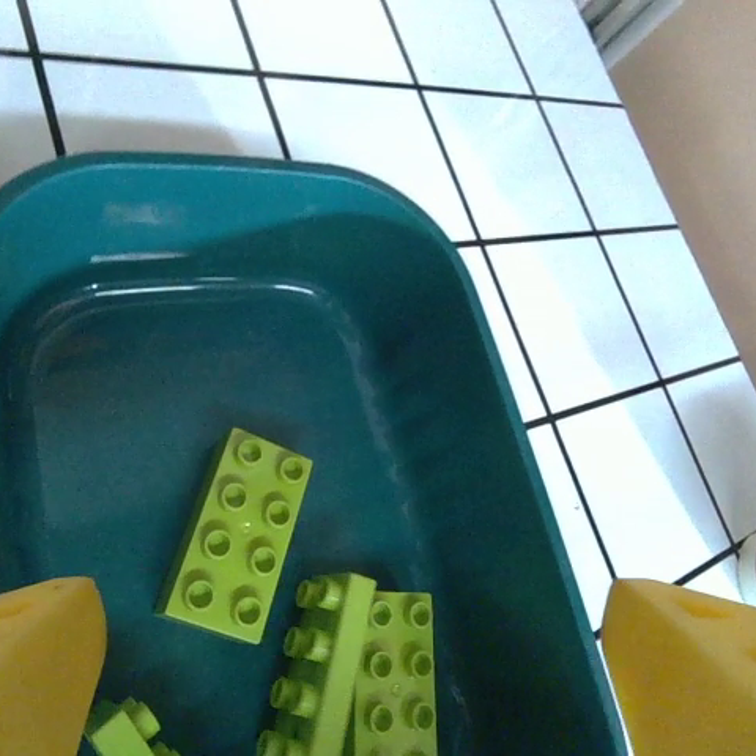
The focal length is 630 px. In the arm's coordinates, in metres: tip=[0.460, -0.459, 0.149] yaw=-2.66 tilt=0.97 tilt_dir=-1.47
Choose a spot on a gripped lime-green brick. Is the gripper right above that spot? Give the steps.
Gripped lime-green brick: at (221, 583)
Spot straight below the gripper: (153, 630)
Gap right in the picture ≈ 0.015 m
Gap up in the picture ≈ 0.014 m
Picture right, in the arm's axes = (cos(yaw), sin(yaw)) = (cos(-2.66), sin(-2.66)) = (-0.886, -0.463)
Picture up, in the arm's axes = (-sin(yaw), cos(yaw)) = (0.463, -0.886)
Move = gap right × picture right + gap up × picture up = 0.015 × (-0.886, -0.463) + 0.014 × (0.463, -0.886) = (-0.007, -0.019) m
Target = tip + move = (0.460, -0.459) + (-0.007, -0.019) = (0.453, -0.478) m
Distance to move = √((-0.007)² + (-0.019)²) = 0.02025 m
Lined up (within 0.02 m)? 0.02025 ≥ 0.02, so no
